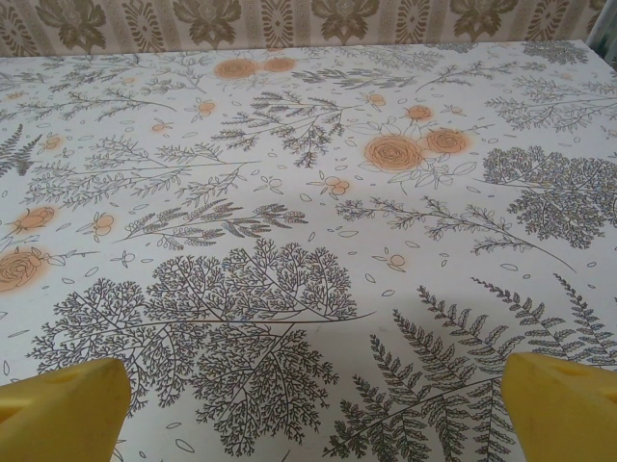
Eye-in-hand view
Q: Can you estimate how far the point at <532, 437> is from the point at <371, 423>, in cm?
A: 8
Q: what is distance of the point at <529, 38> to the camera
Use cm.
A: 40
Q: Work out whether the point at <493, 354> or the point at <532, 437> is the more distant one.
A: point at <493, 354>
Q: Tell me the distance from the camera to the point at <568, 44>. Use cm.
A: 37
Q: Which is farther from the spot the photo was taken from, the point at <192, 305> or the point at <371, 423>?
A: point at <192, 305>
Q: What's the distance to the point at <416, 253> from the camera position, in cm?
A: 21
